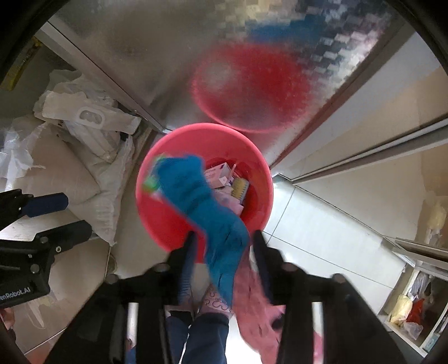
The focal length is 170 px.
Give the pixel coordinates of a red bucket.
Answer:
(171, 235)

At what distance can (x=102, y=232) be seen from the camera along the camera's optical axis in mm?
333

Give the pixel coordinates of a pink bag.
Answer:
[251,291]

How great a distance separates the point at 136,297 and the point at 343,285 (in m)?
0.098

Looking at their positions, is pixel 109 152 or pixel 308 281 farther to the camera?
pixel 109 152

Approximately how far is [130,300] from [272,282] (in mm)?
70

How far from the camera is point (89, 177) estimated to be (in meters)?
0.298

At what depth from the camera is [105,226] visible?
1.097 ft

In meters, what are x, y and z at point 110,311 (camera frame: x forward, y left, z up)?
(0.046, 0.050, -0.052)

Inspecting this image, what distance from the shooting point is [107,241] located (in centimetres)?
34.0

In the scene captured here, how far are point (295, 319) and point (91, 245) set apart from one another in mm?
489

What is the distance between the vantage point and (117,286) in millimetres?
60

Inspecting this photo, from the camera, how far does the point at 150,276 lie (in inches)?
2.81

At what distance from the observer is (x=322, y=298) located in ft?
0.197

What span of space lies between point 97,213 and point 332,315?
45.3cm

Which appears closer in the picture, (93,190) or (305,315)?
(305,315)

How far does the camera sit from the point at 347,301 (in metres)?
0.049

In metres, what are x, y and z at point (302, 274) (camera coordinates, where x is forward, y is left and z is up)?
(0.067, -0.036, -0.040)

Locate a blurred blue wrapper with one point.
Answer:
(209, 212)
